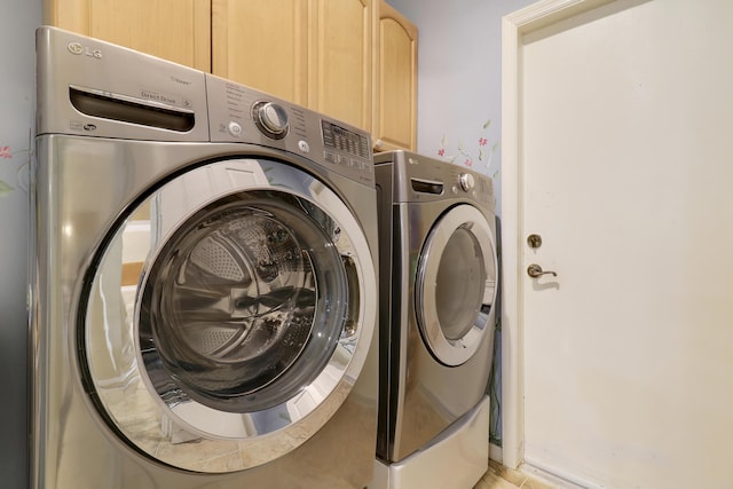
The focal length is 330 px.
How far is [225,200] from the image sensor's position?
57cm

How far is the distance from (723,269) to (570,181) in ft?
1.74

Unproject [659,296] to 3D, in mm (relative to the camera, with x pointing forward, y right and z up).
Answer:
(1157, 1016, -179)

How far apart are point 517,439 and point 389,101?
5.08 ft

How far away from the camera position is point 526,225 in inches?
56.2

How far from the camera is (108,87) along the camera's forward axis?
465mm

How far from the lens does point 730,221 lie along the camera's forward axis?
1.05m

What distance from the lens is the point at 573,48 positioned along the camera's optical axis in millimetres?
1315

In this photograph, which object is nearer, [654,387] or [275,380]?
[275,380]

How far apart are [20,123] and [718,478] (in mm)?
2321

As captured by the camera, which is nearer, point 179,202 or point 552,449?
point 179,202

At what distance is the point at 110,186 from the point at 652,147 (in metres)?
1.54

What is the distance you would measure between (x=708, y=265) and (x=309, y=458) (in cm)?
134

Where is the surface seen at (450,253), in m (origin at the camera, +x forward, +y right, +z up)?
(1.09, 0.28, -0.03)

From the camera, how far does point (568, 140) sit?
1322 mm

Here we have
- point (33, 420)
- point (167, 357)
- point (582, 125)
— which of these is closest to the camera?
point (33, 420)

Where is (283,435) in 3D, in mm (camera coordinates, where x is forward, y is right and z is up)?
(617, -154, -354)

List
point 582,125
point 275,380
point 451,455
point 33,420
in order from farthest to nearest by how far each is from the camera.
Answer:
point 582,125 → point 451,455 → point 275,380 → point 33,420

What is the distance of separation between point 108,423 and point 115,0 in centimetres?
86

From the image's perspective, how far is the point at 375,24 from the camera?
1371mm

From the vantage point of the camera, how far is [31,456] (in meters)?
0.45

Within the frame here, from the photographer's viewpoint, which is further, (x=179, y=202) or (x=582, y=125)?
(x=582, y=125)

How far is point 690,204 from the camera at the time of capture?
1.10 m
